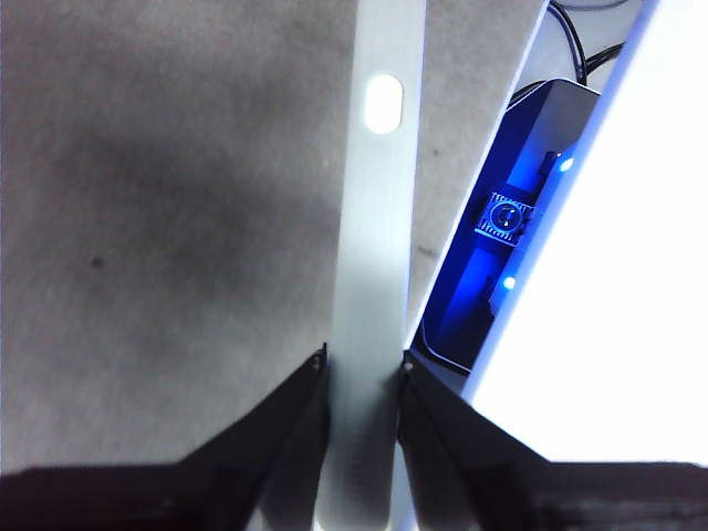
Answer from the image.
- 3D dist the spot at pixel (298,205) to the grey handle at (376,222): 5.4 in
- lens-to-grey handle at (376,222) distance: 4.5 in
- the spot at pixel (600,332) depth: 9.8 in
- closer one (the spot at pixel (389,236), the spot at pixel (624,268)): the spot at pixel (389,236)
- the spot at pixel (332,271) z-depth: 9.7 in
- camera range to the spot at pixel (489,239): 38.8 in
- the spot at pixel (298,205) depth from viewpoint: 9.7 in
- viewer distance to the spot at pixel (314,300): 9.7 in
